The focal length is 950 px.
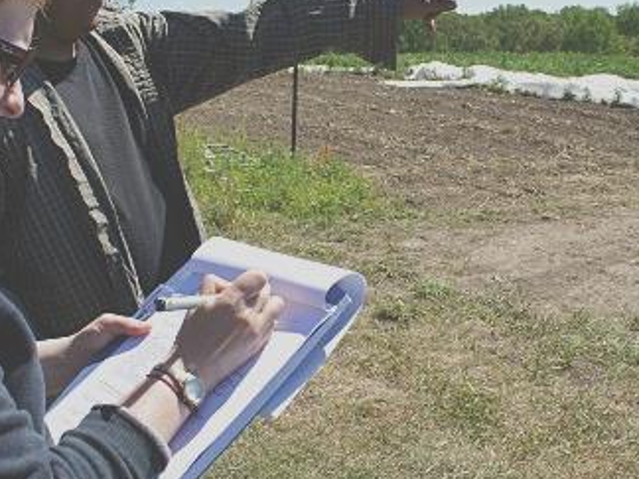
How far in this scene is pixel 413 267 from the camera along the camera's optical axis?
6515mm

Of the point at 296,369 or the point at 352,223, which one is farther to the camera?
the point at 352,223

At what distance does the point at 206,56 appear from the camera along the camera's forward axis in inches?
88.4

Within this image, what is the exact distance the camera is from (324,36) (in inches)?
91.4

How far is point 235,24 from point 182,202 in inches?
17.5

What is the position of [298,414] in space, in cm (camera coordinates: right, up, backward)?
(-9, -76, -416)

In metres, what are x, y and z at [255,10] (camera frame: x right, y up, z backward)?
(-0.15, 0.55, -2.28)

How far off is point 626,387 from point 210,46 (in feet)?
9.51

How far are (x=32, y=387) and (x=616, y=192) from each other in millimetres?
9250

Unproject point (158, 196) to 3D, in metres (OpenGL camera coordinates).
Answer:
(-0.35, 0.10, -2.11)

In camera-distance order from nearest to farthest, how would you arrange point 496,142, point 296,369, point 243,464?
point 296,369
point 243,464
point 496,142

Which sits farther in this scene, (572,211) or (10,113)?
(572,211)

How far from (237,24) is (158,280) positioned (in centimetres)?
63

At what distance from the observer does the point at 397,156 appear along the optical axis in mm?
11975

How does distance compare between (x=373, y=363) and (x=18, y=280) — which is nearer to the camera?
(x=18, y=280)

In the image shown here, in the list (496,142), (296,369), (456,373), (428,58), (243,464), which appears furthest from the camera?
(428,58)

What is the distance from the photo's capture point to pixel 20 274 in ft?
6.41

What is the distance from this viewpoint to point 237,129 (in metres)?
14.3

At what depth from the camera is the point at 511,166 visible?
11154mm

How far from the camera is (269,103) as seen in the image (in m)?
18.7

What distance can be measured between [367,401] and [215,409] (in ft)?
9.79

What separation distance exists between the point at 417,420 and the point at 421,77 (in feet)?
69.7

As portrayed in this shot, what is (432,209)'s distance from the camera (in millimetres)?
8639
